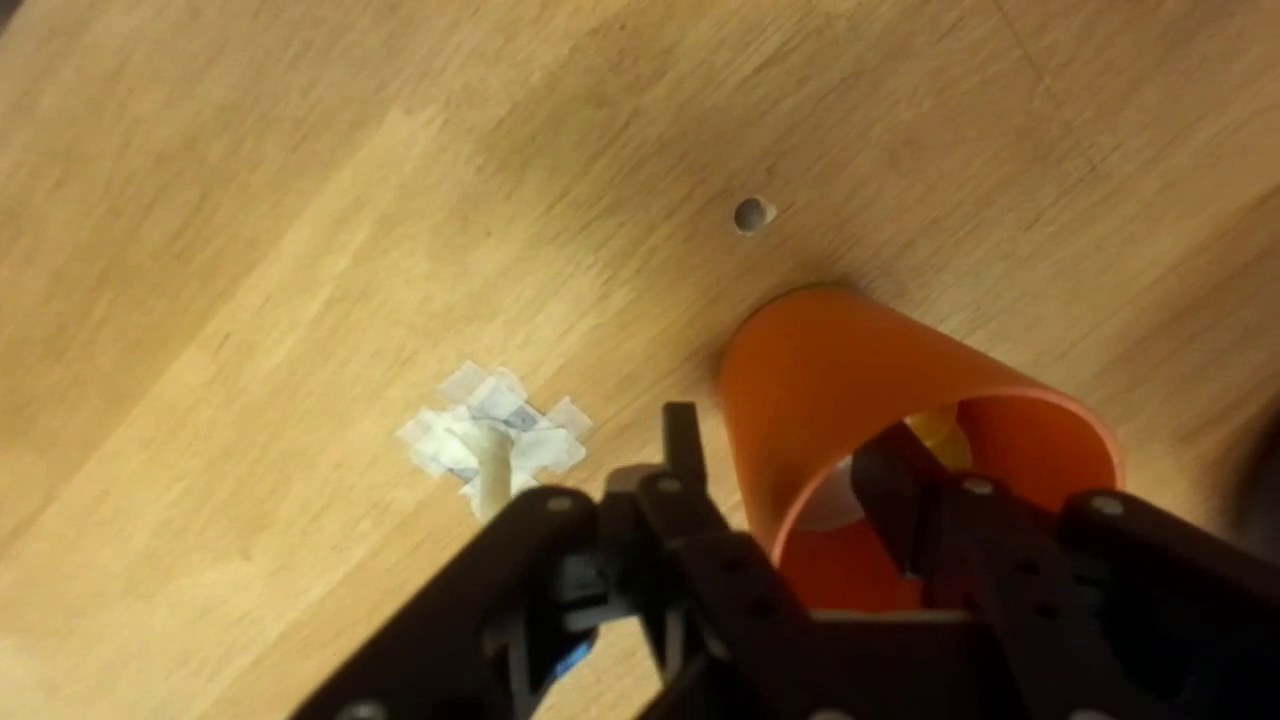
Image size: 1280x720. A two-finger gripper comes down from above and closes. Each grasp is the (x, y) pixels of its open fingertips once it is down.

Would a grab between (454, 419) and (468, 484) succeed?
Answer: Yes

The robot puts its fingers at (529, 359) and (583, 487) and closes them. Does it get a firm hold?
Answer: No

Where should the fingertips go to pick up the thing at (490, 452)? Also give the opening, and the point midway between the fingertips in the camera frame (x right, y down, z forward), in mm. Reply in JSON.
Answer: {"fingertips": [[415, 496], [568, 394]], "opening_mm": 55, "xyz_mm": [-44, 24, 212]}

